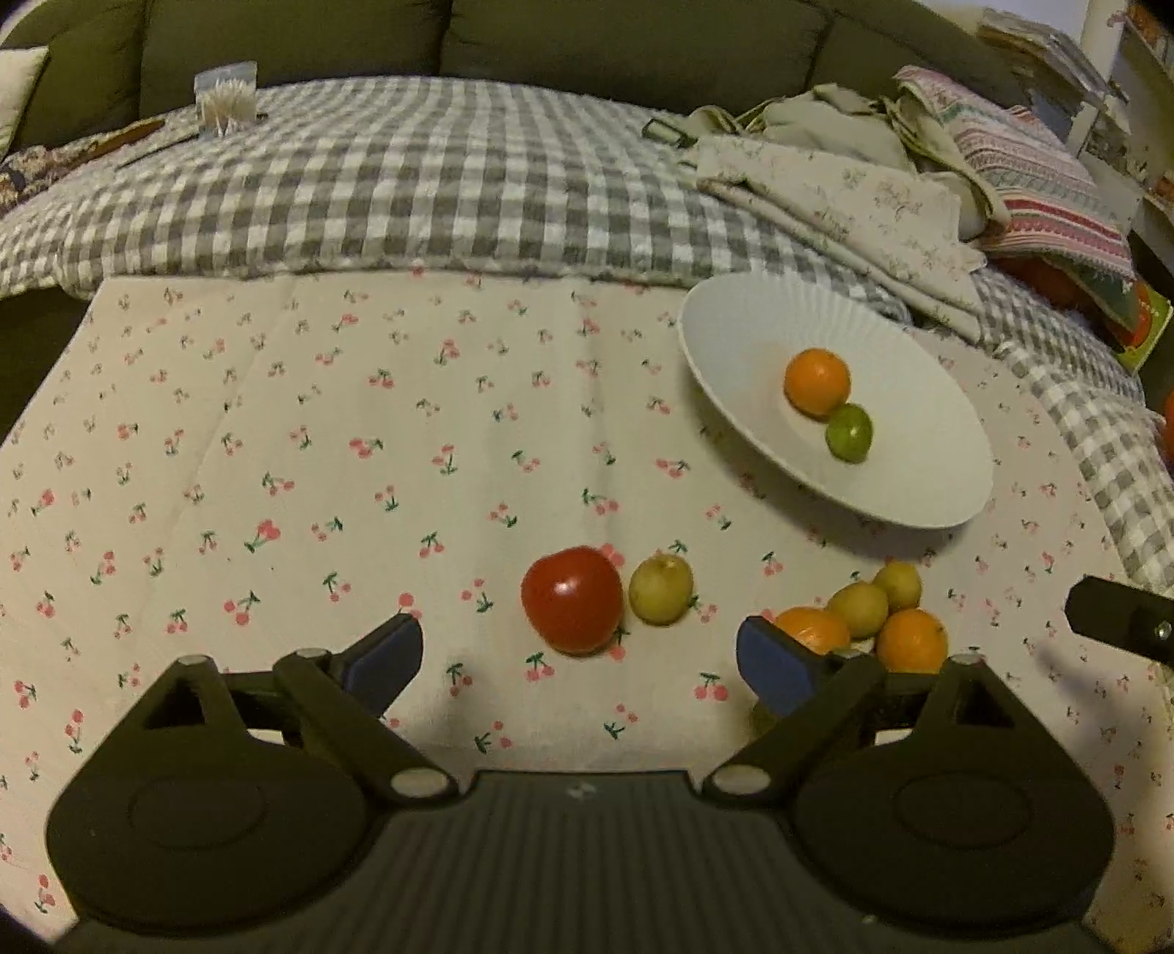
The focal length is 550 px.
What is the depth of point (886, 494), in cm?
26.4
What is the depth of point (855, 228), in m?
0.42
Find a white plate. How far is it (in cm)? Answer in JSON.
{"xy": [927, 472], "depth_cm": 28.1}
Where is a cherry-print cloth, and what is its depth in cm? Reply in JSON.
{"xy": [242, 472], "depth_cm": 23.1}
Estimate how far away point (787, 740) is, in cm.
6.8
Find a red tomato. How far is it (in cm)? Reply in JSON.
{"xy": [572, 594], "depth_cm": 19.0}
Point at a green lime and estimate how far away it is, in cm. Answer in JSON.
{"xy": [850, 425], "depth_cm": 28.0}
